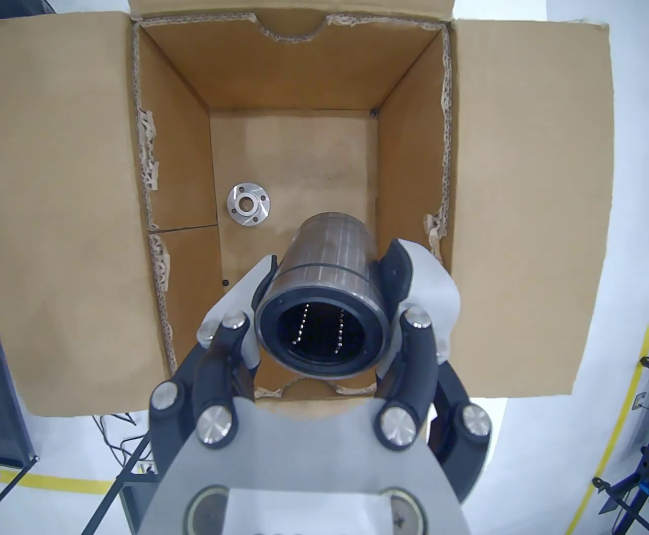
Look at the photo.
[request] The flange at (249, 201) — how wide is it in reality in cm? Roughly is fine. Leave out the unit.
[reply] 5
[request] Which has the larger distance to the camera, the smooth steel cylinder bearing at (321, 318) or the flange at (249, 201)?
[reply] flange
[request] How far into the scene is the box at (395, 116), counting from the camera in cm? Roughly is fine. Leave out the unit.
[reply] 26
